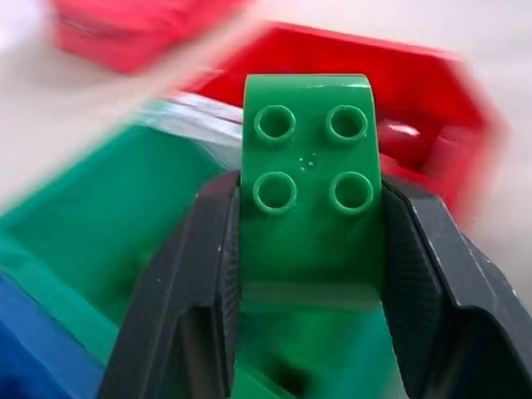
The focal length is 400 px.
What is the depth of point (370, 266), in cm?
7.9
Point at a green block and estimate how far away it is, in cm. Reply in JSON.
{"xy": [312, 221], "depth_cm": 8.2}
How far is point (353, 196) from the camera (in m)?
0.082
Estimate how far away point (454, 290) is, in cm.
5.7
